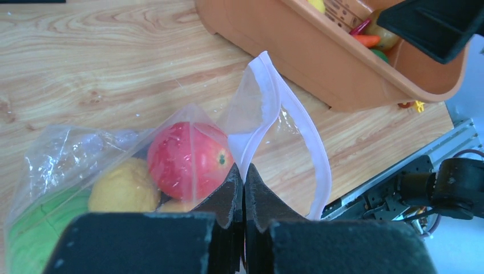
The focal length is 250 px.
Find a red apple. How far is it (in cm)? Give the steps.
Pixel: (190, 161)
Edge pixels: (190, 123), (190, 200)
Span in pixels = 200 - 123 = 77 px
Real span ≈ 7.5 cm
Distance = focal length * real span / span in pixels = 250 * 7.5 / 77 = 24.4 cm
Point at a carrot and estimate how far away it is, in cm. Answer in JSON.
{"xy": [370, 39], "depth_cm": 40.4}
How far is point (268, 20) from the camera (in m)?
0.282
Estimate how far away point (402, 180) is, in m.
0.467
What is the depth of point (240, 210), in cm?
8.7
